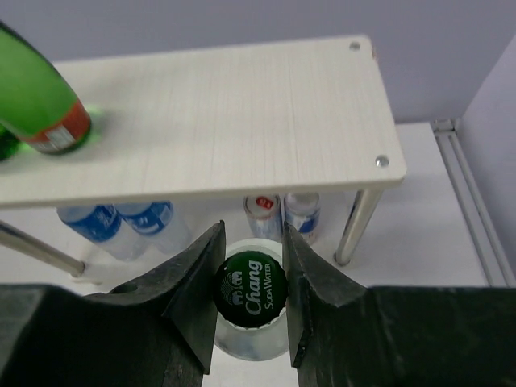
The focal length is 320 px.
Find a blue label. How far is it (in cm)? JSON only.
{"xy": [149, 222], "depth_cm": 44.0}
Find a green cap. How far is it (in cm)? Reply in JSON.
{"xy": [251, 289], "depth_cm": 10.7}
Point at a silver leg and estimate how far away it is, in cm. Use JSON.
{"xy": [366, 199], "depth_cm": 32.4}
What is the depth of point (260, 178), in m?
0.286
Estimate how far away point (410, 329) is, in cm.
3.2
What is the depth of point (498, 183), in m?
0.624
